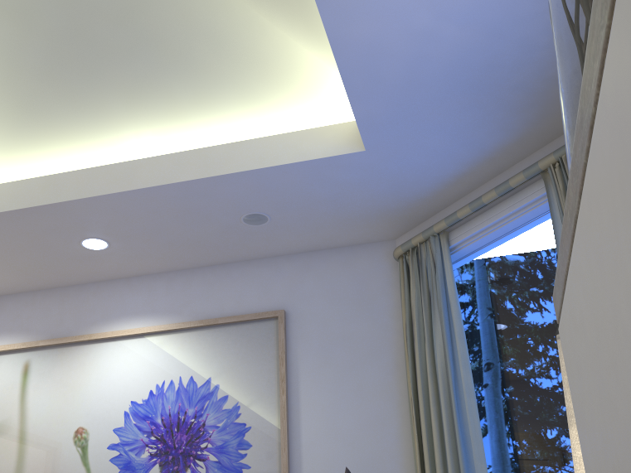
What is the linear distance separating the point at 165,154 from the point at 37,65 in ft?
2.11

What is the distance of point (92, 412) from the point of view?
3.62 metres

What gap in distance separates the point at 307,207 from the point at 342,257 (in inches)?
18.2

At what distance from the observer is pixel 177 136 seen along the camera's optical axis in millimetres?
3229

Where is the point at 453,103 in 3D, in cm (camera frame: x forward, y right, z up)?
(266, 50, 48)

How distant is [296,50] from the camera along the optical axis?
9.76ft

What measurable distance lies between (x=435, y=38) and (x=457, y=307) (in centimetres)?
123

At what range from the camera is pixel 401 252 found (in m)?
3.45

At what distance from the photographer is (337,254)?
145 inches

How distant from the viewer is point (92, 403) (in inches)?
143

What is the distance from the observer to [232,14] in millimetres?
2919

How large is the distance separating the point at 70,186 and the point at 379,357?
1.58 metres

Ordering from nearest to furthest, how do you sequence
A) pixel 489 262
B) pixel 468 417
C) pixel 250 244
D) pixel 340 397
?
pixel 468 417 < pixel 489 262 < pixel 340 397 < pixel 250 244

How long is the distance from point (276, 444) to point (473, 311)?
1.08m

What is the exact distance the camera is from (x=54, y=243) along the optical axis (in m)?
3.52

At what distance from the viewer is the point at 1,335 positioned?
396 centimetres

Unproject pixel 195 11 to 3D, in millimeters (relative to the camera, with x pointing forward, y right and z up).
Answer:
(2926, -474, 888)

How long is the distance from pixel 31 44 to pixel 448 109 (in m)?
1.73

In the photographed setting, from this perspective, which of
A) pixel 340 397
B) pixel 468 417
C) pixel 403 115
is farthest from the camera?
pixel 340 397

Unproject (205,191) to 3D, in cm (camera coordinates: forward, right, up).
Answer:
(315, -47, 19)

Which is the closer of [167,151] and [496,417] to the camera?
[496,417]

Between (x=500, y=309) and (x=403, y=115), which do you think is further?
(x=500, y=309)
